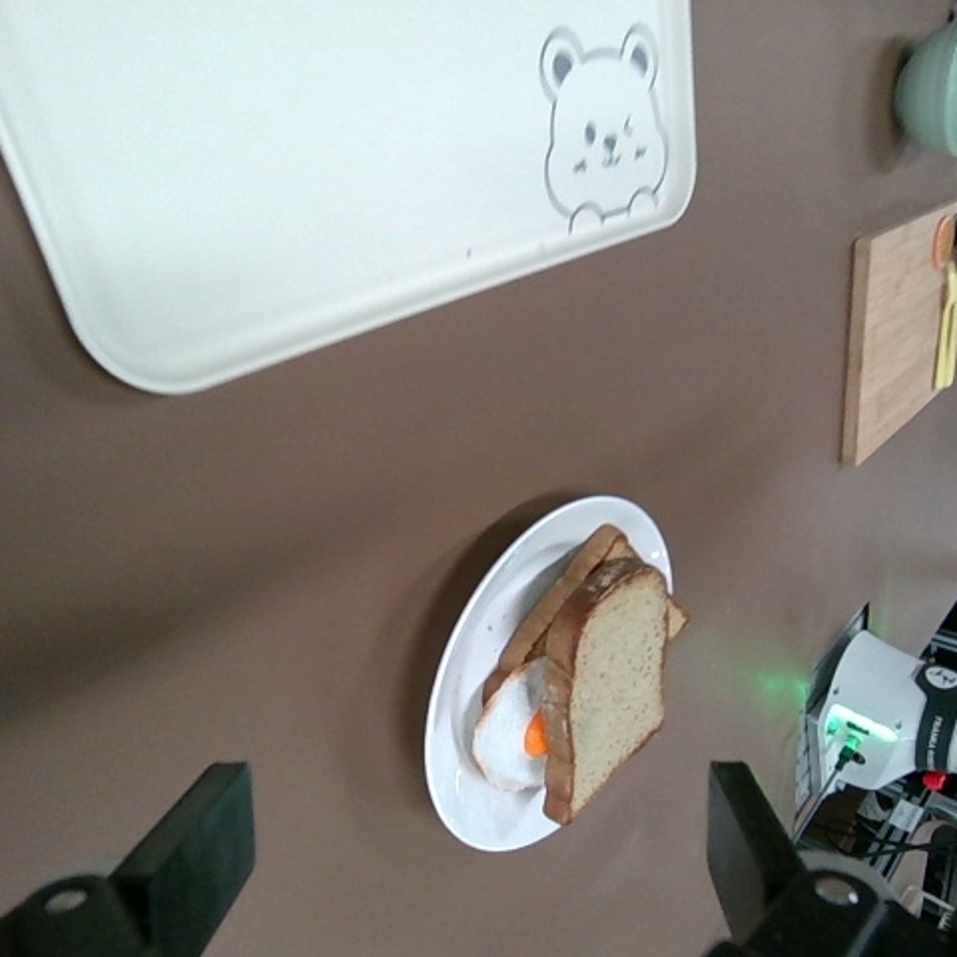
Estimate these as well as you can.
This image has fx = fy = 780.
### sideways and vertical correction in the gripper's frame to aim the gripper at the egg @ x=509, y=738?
Left by 0.3 centimeters / down by 10.7 centimeters.

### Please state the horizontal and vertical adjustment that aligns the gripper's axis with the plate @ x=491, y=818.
Left by 1.4 centimeters / down by 16.0 centimeters.

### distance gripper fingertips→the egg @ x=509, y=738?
29.4 centimeters.

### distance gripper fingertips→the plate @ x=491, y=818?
32.2 centimeters.

